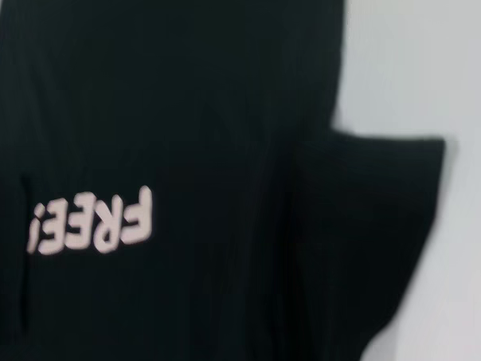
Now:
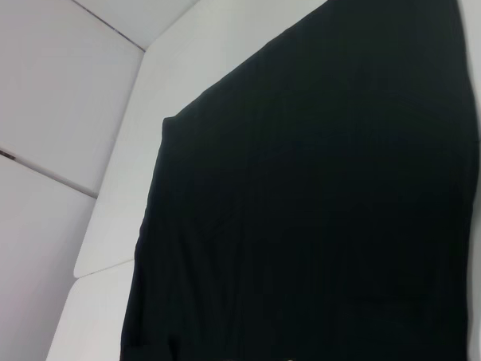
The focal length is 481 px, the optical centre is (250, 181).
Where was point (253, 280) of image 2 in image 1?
[109, 114]
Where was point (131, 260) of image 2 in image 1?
out of view
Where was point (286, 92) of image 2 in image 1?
out of view
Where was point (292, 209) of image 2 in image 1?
[150, 42]
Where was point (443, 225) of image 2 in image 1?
[290, 54]
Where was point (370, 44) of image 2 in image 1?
out of view
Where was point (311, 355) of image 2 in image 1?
[163, 180]
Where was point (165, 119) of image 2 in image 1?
out of view
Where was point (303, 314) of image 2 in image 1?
[158, 144]
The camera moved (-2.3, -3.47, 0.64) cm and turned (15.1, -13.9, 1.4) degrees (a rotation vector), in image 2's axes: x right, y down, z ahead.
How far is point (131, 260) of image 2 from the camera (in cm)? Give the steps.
Same point in image 1: out of view, so can't triangulate
Depth ≈ 72.7 cm
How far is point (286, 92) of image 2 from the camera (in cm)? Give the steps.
Same point in image 1: out of view, so can't triangulate
Depth ≈ 60.2 cm
